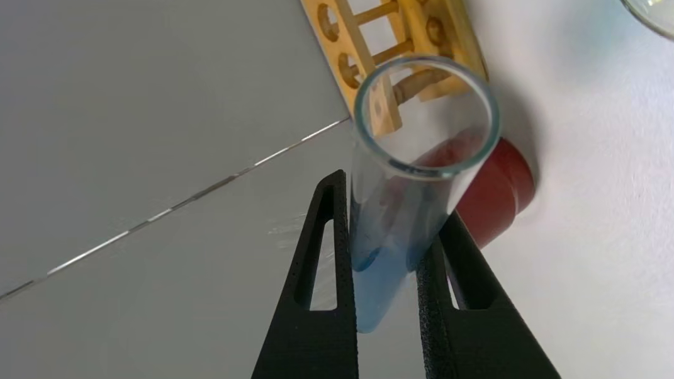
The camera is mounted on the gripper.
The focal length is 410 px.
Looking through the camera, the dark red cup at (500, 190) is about 26.9 cm away.
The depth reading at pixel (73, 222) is 37.4 cm.
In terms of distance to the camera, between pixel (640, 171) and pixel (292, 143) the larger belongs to pixel (292, 143).
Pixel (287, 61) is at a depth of 44.1 cm.
